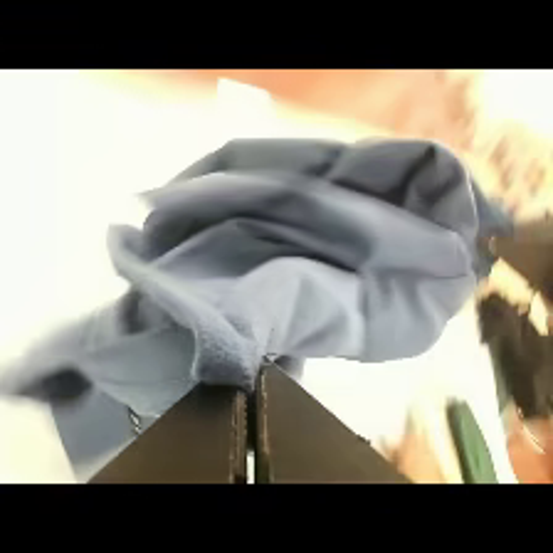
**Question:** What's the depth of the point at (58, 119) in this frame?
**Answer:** 62.3 cm from the camera.

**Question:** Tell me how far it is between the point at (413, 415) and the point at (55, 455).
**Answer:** Estimated: 72.3 cm.

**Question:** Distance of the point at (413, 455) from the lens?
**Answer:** Close to 101.0 cm.

